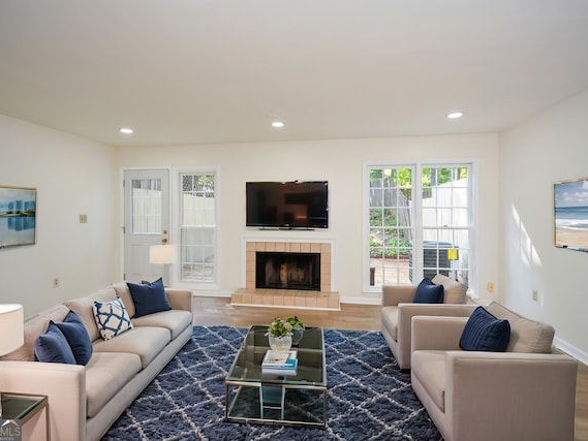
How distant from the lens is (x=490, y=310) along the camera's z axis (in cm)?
264

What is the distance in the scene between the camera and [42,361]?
1.91 m

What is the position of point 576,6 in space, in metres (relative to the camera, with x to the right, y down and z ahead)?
(1.56, -1.18, 1.88)

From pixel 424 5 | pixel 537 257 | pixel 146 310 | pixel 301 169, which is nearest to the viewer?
pixel 424 5

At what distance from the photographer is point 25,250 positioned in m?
4.22

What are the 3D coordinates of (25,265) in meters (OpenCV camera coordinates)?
(-3.46, 0.58, 4.22)

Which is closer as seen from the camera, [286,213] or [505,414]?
[505,414]

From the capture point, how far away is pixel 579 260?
131 inches

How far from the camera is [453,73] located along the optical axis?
2780mm

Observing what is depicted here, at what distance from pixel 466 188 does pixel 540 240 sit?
1.43 meters

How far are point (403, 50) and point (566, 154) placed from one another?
242 centimetres

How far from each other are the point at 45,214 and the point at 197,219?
7.01ft

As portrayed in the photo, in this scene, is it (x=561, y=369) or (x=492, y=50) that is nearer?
(x=561, y=369)

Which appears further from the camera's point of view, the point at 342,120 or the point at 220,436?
the point at 342,120

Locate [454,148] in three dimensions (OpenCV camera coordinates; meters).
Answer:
(2.38, -1.08, 5.03)

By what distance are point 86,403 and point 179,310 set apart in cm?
166

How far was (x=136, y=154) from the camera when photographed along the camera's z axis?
5.79 meters

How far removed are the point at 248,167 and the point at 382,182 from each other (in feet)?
7.16

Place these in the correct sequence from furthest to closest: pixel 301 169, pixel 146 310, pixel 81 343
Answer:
1. pixel 301 169
2. pixel 146 310
3. pixel 81 343

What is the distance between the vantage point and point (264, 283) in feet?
18.1

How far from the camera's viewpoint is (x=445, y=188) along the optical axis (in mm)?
5167

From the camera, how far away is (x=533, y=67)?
2.69 meters

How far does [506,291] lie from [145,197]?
19.3 feet
